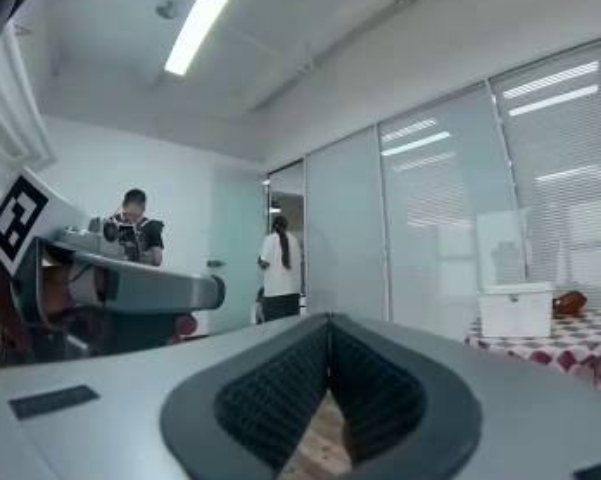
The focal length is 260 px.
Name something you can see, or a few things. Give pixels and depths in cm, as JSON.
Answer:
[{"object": "white container", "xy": [517, 313], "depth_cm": 92.8}]

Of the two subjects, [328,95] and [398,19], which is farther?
[328,95]

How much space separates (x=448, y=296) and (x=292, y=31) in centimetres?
307.3

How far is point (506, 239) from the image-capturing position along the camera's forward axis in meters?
1.460

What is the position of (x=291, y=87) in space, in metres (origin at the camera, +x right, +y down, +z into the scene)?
(-0.193, -2.278, 3.505)

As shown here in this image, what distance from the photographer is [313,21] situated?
7.136 ft

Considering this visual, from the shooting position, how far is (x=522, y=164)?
1.342 metres

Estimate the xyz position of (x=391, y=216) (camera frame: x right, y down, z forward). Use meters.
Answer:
(0.804, -0.193, 2.224)

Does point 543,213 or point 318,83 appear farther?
point 318,83

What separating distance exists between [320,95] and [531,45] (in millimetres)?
2417

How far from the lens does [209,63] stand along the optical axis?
2828mm

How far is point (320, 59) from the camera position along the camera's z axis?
291.1 cm

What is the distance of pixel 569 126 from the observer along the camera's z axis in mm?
1050

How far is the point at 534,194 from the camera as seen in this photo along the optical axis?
1.298m

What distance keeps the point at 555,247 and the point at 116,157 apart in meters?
4.264

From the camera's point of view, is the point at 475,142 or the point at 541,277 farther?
the point at 475,142

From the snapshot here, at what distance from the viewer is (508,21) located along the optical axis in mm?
1192

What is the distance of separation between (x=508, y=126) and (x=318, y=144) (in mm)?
2085
